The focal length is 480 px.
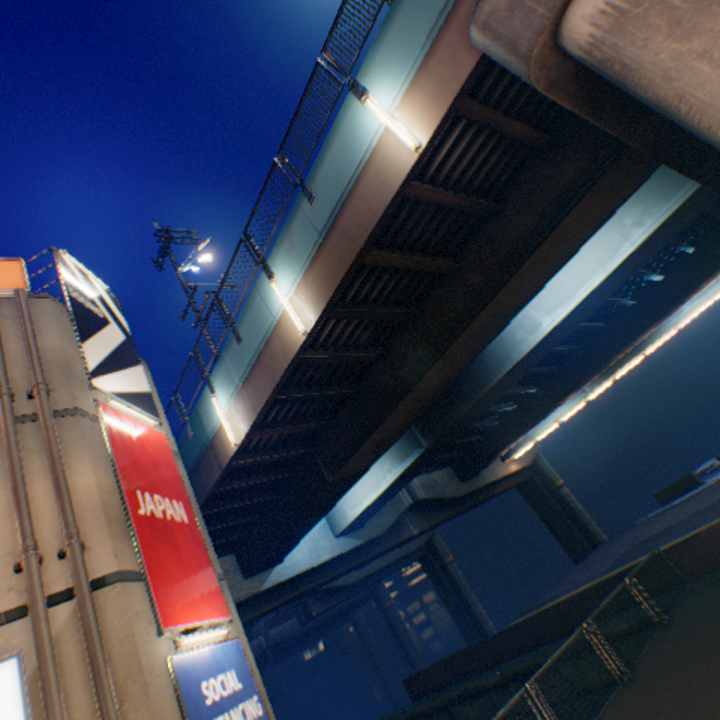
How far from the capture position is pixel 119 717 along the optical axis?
236 inches

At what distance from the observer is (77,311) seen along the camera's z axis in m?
10.4

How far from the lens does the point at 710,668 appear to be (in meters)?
9.12

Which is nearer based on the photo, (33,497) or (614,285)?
(33,497)

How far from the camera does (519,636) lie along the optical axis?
18.4 meters

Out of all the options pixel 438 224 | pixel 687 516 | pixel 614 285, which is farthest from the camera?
pixel 687 516

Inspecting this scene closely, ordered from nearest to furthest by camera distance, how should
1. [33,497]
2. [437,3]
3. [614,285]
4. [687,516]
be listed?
1. [33,497]
2. [437,3]
3. [614,285]
4. [687,516]

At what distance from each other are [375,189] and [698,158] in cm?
622

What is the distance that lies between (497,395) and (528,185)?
35.0 feet

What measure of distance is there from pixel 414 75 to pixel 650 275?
19.0m

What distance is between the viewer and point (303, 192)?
1111 centimetres

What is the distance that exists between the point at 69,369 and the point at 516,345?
1401cm

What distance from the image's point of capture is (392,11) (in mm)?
8718

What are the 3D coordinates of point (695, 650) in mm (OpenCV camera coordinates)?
(6366, 5485, 10168)

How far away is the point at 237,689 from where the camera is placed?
860cm

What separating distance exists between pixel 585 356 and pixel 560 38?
75.8 ft

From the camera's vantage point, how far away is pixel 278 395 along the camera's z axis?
44.8ft

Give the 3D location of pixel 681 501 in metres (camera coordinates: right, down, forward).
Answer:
(19.26, 8.34, 31.20)

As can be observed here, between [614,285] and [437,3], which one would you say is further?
[614,285]

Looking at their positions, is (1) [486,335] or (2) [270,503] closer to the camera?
(1) [486,335]

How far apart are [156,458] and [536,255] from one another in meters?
9.64

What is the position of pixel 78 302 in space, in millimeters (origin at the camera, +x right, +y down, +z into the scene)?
(-6596, -1376, 10721)

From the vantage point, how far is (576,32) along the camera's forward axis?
5.93 meters
